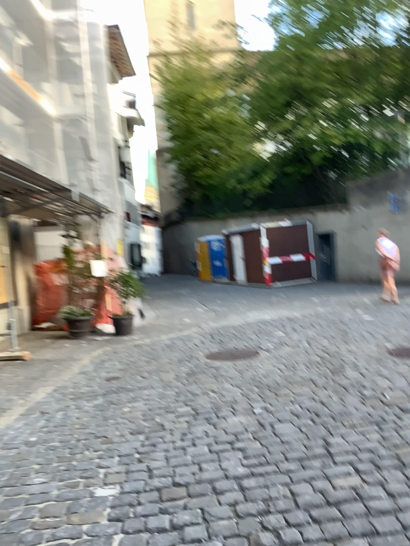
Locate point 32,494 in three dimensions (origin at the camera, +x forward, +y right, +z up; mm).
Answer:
(2670, -1005, -1332)

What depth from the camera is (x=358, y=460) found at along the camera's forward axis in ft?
8.87

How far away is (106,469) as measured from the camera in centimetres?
290

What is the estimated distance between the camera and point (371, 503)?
7.44 ft

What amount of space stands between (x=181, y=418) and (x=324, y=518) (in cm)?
166

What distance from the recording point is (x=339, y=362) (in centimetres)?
482

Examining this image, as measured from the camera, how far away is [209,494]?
2502 millimetres

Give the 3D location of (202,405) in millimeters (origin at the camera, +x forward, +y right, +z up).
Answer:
(3912, -10, -1184)

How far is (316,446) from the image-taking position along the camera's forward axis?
9.71ft

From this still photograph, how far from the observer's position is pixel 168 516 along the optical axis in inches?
92.1

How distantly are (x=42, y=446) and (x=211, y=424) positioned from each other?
4.12 feet

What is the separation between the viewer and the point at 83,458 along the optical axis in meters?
3.08

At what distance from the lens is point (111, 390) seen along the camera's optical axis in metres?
4.56

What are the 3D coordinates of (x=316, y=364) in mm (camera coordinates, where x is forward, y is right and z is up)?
(4820, 1180, -1031)
